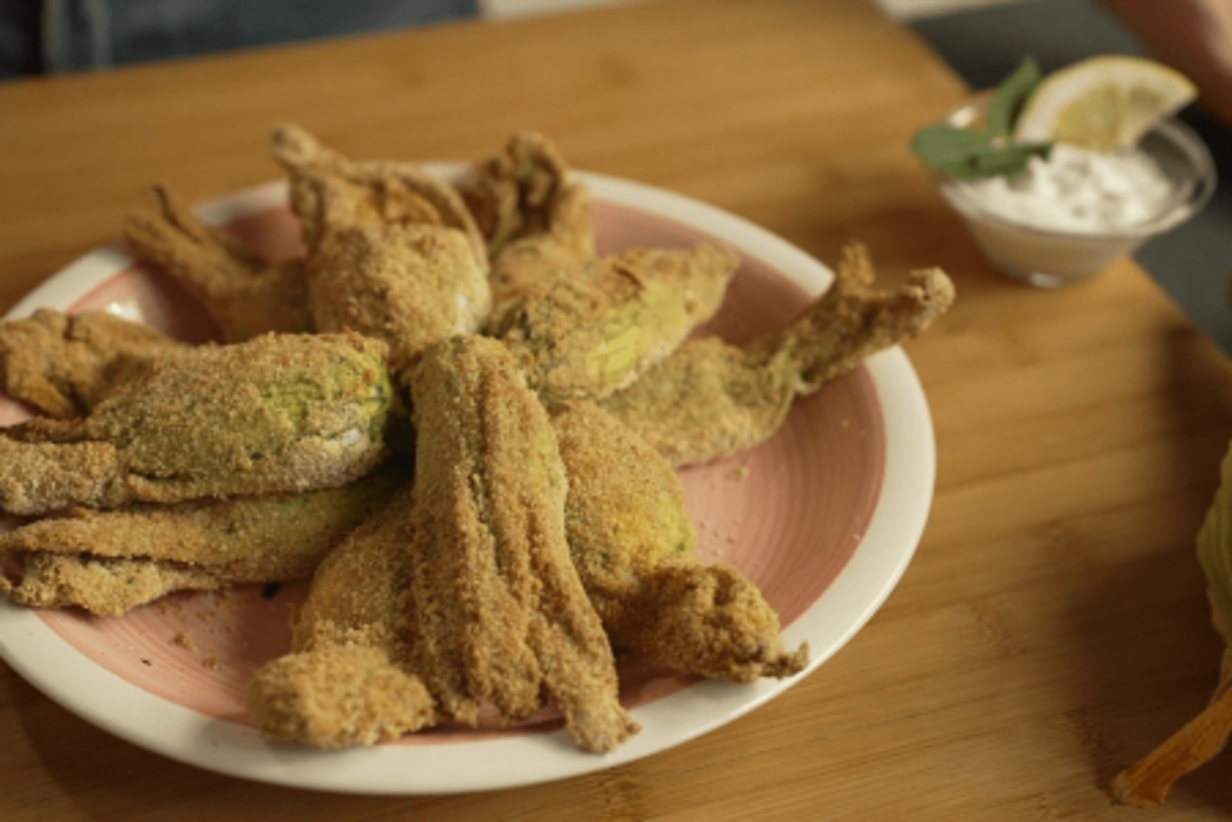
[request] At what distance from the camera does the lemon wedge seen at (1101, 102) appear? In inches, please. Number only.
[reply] 23.6
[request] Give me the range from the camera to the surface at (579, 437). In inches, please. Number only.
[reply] 17.9
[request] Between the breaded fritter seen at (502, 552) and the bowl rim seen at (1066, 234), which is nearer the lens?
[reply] breaded fritter
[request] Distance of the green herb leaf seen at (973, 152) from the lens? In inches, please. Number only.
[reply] 22.5
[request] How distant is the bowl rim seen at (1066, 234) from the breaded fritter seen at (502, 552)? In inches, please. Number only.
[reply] 9.0
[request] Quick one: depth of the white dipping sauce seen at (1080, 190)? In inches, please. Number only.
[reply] 22.8
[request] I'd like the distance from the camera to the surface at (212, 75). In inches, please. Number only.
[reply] 25.6
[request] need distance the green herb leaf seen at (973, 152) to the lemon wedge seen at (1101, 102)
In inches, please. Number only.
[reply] 2.4
